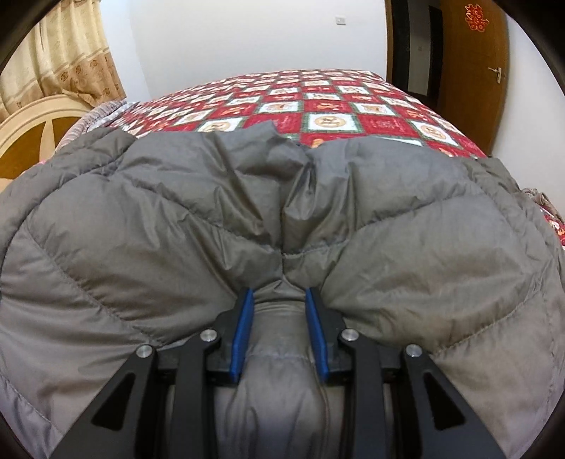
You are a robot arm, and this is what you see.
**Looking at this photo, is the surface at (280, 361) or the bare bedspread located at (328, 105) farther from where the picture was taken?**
the bare bedspread located at (328, 105)

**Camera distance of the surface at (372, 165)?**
0.118 metres

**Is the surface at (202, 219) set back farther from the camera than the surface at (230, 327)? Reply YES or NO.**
YES

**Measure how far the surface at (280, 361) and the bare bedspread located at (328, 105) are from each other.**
0.414 metres

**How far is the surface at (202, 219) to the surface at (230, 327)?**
0.059 metres

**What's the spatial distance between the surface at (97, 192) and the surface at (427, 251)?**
0.183 metres

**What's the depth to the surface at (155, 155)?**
0.119 metres

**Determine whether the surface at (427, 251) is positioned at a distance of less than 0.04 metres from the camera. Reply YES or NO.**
NO

